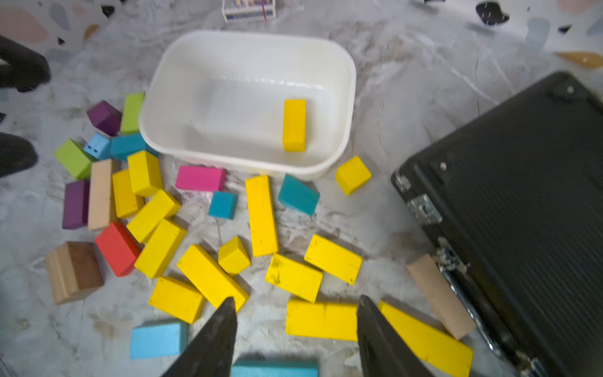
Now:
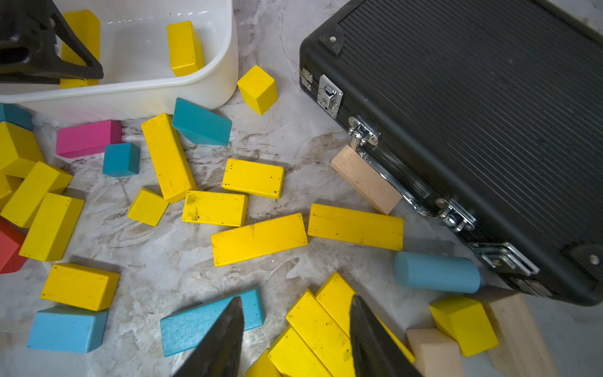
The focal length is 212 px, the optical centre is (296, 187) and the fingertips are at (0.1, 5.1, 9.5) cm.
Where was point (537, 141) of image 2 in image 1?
out of view
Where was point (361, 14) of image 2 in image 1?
[475, 147]
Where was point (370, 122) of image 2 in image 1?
[464, 254]
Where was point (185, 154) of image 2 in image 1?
[275, 214]
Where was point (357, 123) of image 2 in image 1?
[448, 247]
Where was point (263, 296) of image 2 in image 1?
[320, 372]
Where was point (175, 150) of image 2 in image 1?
[270, 213]
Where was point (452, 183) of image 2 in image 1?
[539, 344]
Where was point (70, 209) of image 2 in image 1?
[177, 238]
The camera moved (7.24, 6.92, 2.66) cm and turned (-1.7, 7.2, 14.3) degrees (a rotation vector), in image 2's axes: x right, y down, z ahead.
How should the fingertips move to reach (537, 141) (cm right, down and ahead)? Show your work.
Match in image 1: out of view, so can't triangulate
Estimated depth ≈ 17.0 cm
Right of the camera ≈ 19.4 cm
Down from the camera ≈ -3.4 cm
Offset = (right, down, depth) - fingertips = (19.4, -3.4, 17.0) - (0.1, 5.1, 9.5) = (19.3, -8.5, 7.5) cm
Between the fingers? no
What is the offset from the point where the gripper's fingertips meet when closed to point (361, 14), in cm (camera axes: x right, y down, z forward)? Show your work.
Match in image 1: (475, 147)
Lens distortion: small, but non-square pixels can throw off triangulation
Estimated depth ≈ 20.1 cm
Right of the camera ≈ 6.1 cm
Down from the camera ≈ -15.3 cm
Offset = (right, down, depth) - fingertips = (6.1, -15.3, 20.1) - (0.1, 5.1, 9.5) = (6.0, -20.4, 10.6) cm
Between the fingers? no
